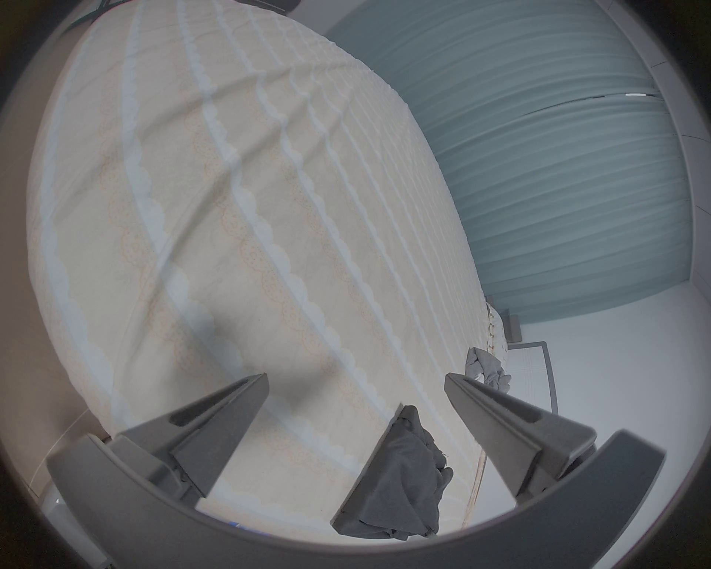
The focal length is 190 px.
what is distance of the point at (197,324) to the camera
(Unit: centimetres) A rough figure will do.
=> The point at (197,324) sits about 10 cm away.
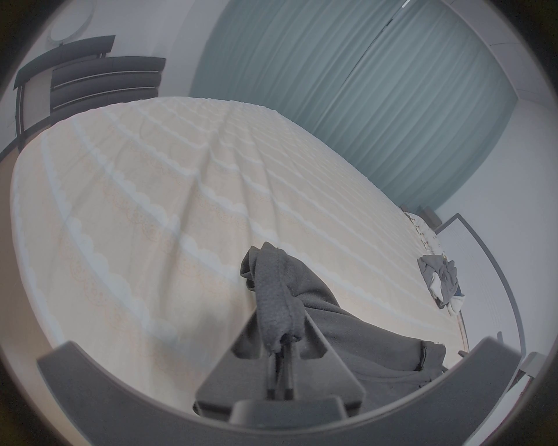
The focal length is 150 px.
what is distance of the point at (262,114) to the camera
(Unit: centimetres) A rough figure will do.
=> The point at (262,114) sits about 71 cm away.
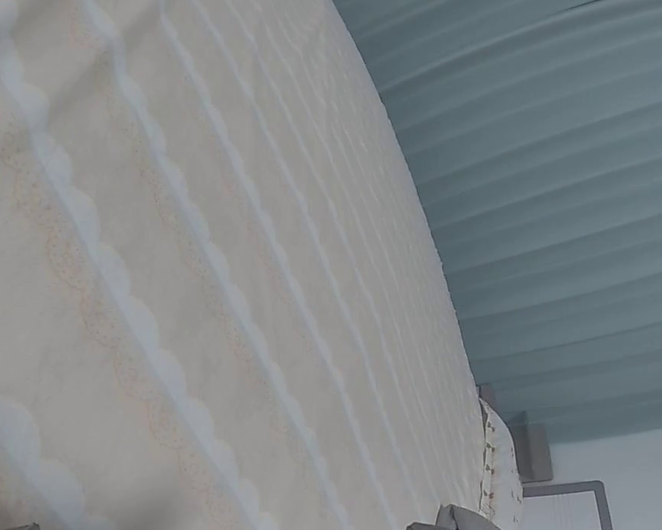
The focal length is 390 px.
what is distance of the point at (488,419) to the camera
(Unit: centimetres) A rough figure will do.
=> The point at (488,419) sits about 137 cm away.
